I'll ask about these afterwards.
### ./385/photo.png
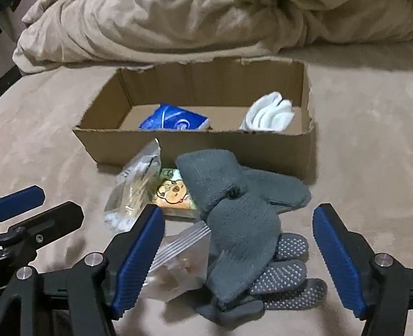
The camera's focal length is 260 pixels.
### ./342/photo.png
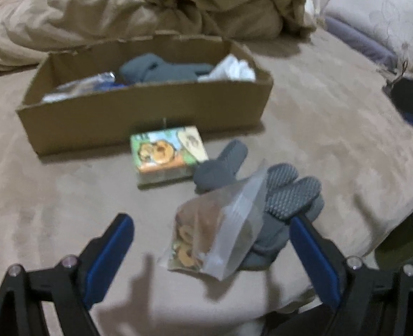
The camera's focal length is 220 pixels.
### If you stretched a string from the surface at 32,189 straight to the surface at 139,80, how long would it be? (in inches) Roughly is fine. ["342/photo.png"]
The segment joining the surface at 32,189 and the surface at 139,80 has a length of 6 inches.

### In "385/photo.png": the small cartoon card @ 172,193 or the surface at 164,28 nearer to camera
Out of the small cartoon card @ 172,193 and the surface at 164,28, closest to the camera is the small cartoon card @ 172,193.

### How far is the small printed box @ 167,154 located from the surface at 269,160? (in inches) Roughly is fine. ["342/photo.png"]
The surface at 269,160 lies at a distance from the small printed box @ 167,154 of about 4 inches.

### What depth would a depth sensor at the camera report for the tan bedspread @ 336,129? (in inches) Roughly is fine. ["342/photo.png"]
From where the picture was taken, the tan bedspread @ 336,129 is about 11 inches away.

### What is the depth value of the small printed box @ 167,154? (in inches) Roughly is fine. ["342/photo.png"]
The small printed box @ 167,154 is at a depth of 7 inches.

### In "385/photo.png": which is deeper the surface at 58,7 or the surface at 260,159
Of the surface at 58,7 and the surface at 260,159, the more remote from the camera is the surface at 58,7.

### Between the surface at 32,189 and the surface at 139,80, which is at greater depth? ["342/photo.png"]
Of the surface at 32,189 and the surface at 139,80, the one sitting further away is the surface at 139,80.

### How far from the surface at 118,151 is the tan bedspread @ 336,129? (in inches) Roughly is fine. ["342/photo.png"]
distance from the tan bedspread @ 336,129 to the surface at 118,151 is roughly 11 inches

